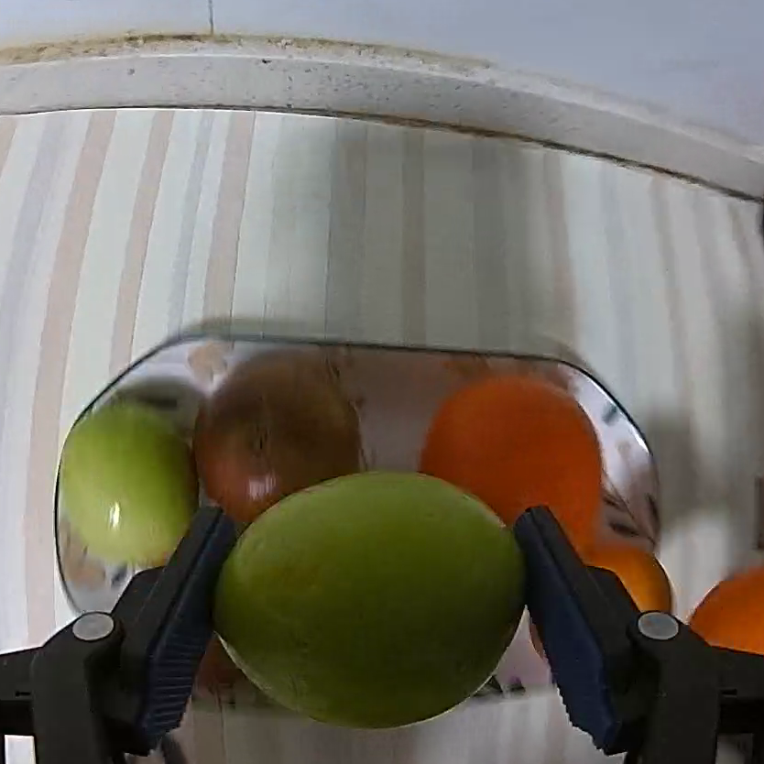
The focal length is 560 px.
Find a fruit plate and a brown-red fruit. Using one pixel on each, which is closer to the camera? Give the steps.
Fruit plate: at (631, 438), depth ~ 25.2 cm
Brown-red fruit: at (277, 433), depth ~ 18.7 cm
Compare the depths: 18.7 < 25.2
Closer: brown-red fruit
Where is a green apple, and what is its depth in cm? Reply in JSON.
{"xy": [125, 479], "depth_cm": 17.7}
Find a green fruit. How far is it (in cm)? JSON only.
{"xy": [373, 598], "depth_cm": 8.8}
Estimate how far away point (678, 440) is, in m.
0.29
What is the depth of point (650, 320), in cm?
29.9
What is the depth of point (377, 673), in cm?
8.8
